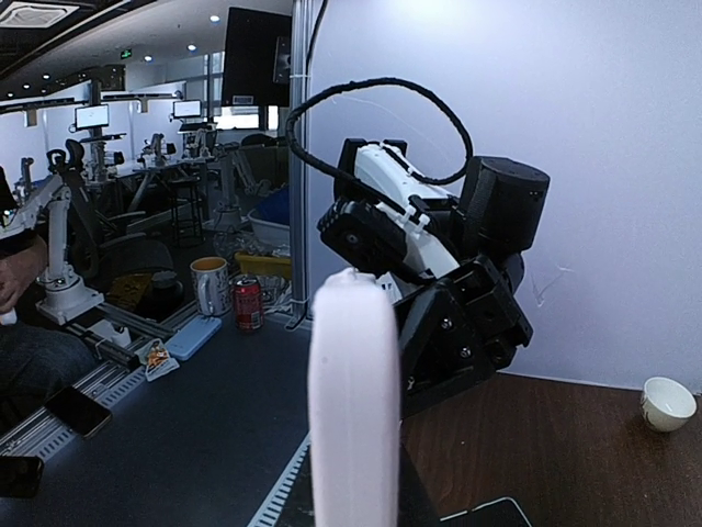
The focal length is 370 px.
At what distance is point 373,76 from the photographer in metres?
0.624

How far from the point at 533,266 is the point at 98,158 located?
3.410 meters

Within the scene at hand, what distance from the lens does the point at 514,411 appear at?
1.877ft

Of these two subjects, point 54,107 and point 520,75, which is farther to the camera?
point 54,107

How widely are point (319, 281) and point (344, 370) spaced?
2.513 ft

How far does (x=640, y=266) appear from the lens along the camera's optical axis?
570 mm

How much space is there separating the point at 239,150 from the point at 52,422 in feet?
3.422

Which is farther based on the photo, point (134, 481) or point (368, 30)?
point (368, 30)

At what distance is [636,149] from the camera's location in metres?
0.511

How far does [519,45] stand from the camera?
52.3 cm

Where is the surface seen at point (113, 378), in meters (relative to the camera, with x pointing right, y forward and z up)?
(-0.468, 0.589, -0.226)

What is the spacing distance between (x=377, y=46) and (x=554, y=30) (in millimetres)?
320

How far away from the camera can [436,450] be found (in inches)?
19.67

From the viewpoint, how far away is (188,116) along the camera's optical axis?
386.6cm

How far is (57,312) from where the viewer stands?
27.61 inches

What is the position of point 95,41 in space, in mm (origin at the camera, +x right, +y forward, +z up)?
(-3668, 3712, 3088)

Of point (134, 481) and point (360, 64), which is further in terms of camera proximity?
point (360, 64)

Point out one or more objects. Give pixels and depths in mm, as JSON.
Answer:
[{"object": "red can", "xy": [249, 304], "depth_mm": 753}, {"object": "mug", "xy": [211, 286], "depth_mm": 791}]
